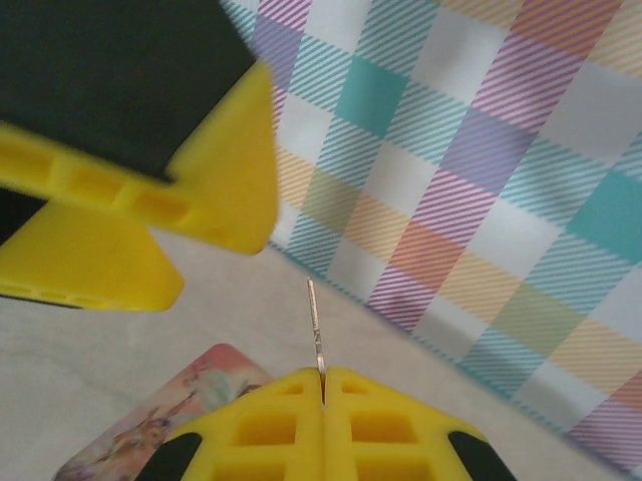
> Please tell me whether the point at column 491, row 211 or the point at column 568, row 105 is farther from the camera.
The point at column 491, row 211
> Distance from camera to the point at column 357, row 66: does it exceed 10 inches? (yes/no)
Yes
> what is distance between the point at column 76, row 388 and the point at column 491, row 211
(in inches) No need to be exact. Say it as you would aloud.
Twenty-one inches
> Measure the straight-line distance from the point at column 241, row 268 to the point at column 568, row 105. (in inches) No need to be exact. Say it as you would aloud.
Nineteen inches
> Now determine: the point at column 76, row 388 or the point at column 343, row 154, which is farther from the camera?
The point at column 343, row 154
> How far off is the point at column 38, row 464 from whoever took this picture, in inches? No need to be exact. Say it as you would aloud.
Thirteen inches
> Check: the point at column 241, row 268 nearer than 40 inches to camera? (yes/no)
Yes
